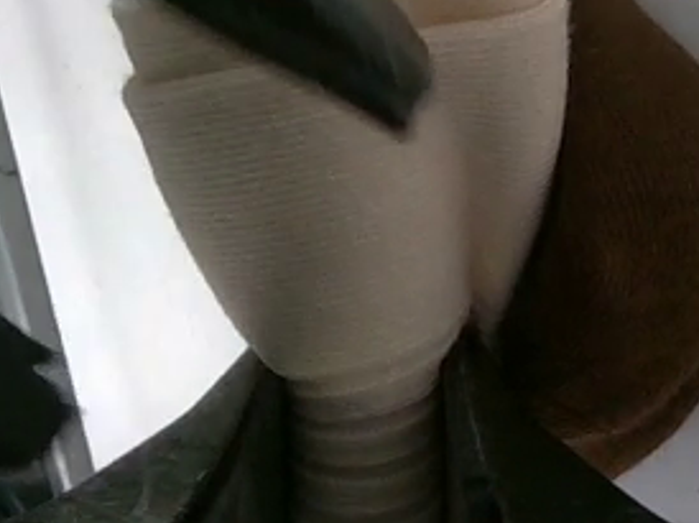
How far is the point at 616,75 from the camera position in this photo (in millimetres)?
118

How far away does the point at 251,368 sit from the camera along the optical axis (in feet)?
0.42

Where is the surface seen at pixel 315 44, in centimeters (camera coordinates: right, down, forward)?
(-0.2, -1.5, 7.0)

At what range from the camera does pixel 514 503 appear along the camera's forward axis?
84 mm

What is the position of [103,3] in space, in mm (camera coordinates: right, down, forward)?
(-51, -54, 210)

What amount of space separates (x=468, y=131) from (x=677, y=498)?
6.7 cm

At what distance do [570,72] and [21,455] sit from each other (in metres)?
0.07

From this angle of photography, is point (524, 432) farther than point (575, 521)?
Yes

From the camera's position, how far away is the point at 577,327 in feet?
0.41

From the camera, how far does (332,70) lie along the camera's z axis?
0.238 feet

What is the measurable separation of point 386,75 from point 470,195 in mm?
44

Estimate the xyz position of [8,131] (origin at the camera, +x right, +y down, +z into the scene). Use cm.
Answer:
(-8.7, -3.4, 26.1)

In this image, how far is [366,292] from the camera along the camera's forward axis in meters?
0.12

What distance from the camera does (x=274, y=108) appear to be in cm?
10.9

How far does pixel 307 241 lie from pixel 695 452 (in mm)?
65

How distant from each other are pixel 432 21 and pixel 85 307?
174 millimetres

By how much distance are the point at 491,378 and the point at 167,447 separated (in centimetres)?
4.0

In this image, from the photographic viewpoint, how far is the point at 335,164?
110 millimetres

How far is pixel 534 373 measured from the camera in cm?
13.2
